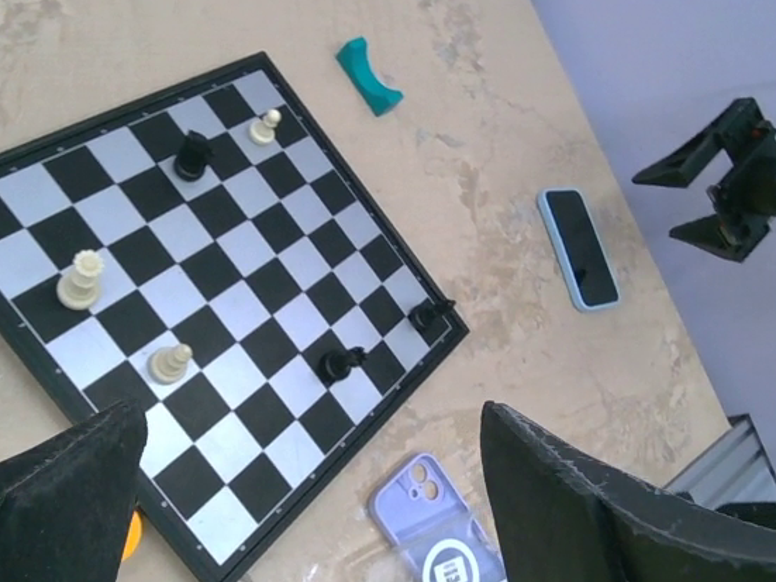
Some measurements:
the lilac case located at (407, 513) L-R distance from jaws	59 millimeters right
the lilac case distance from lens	488 millimeters
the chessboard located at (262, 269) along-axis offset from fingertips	256 millimeters
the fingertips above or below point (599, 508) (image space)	above
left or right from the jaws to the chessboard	left
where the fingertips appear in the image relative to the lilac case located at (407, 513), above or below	above
